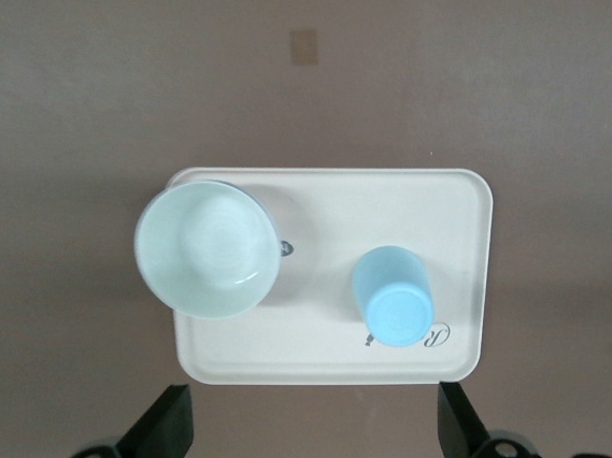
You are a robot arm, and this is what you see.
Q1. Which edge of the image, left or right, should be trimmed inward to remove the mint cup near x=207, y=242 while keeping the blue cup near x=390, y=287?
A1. left

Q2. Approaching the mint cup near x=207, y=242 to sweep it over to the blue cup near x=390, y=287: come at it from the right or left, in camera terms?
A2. left

